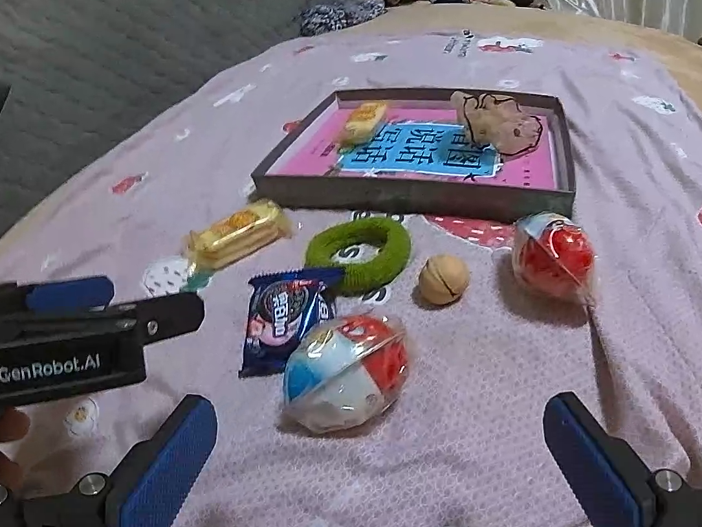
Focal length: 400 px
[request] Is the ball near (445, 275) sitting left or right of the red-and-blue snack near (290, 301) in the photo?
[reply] right
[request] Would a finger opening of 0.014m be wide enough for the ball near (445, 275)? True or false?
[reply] false
